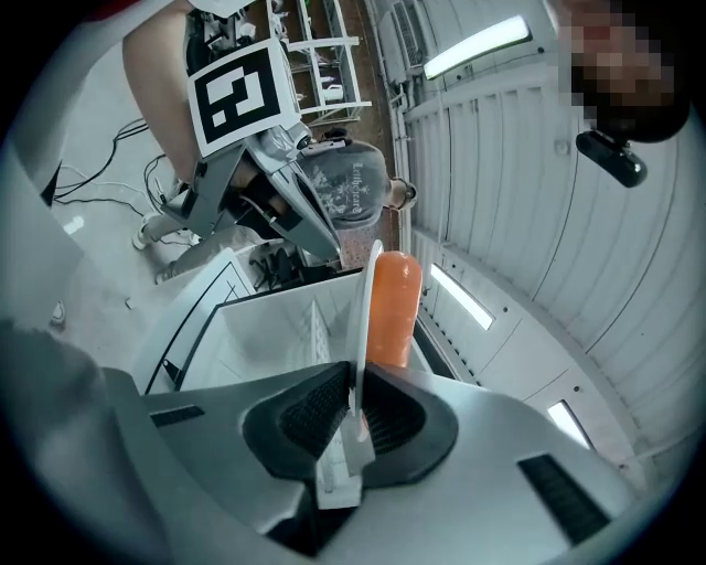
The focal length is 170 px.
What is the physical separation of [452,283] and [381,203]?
5.211 ft

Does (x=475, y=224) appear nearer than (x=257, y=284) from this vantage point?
Yes

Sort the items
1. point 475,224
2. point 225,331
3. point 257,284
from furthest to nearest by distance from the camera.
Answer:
point 257,284 > point 475,224 > point 225,331

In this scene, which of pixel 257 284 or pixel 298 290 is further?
pixel 257 284

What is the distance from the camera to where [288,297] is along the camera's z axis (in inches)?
14.25

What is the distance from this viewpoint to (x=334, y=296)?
39.5 cm

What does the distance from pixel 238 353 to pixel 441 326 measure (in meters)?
3.425

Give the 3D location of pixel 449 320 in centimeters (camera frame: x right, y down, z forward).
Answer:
(170.8, 69.7, 271.1)

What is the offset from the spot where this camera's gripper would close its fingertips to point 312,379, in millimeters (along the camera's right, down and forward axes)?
(-15, 0, -25)

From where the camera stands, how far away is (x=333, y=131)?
1.737 meters

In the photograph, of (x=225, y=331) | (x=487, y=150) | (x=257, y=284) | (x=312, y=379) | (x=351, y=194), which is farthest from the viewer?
(x=257, y=284)

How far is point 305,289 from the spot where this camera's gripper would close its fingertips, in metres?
0.281

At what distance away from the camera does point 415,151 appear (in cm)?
228.7

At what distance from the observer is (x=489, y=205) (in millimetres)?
1397

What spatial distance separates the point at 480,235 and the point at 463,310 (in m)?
1.175

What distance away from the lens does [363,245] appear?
3061 mm

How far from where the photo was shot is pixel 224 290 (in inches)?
18.06

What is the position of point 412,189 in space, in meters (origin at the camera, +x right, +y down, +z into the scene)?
(0.323, -0.515, 0.834)

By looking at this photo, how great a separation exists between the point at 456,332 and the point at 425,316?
3.004 ft

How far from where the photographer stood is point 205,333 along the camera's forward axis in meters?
0.287

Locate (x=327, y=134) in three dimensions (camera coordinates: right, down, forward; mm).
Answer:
(-348, -1921, 1743)

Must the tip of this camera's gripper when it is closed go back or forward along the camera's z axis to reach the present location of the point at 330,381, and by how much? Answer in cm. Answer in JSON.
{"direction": "back", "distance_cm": 2.3}

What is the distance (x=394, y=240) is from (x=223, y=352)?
125.29 inches

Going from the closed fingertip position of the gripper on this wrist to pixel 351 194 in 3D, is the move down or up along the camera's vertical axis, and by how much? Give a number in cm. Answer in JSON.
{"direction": "up", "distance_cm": 46.0}

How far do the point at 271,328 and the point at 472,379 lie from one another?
3.187m

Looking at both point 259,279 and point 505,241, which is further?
point 259,279

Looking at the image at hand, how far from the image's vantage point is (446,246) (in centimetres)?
215.6
